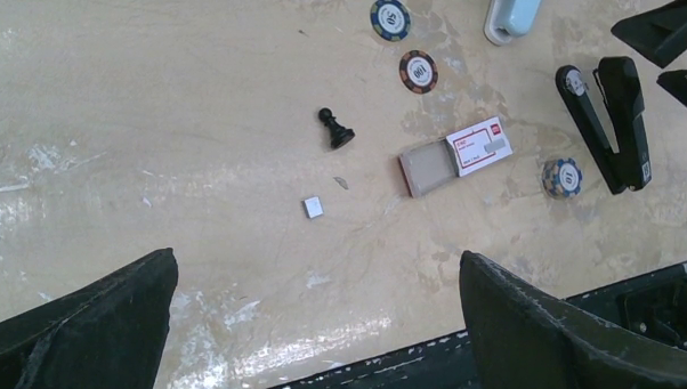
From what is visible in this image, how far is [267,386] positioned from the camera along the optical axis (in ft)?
1.16

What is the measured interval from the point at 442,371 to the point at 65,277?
29.5cm

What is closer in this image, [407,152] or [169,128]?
[169,128]

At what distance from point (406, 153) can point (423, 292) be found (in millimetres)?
119

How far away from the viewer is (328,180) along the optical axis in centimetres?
38.9

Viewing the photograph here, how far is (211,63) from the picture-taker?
0.36 m

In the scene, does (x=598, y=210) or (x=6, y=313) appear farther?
(x=598, y=210)

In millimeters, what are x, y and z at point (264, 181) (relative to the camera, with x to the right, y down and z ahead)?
(-59, -10, 366)

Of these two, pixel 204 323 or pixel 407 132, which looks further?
pixel 407 132

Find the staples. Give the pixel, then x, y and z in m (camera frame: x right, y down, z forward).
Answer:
(312, 207), at (-0.024, 0.009, 0.378)

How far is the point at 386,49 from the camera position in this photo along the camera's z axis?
42.5cm

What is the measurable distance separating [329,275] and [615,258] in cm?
34.2

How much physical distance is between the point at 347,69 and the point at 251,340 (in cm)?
22.6

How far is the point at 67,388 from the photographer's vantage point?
88 millimetres

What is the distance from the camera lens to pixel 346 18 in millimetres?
410

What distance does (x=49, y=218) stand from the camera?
0.996 ft

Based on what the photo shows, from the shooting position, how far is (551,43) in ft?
1.70

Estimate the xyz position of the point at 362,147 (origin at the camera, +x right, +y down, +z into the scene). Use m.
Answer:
(0.015, -0.039, 0.406)
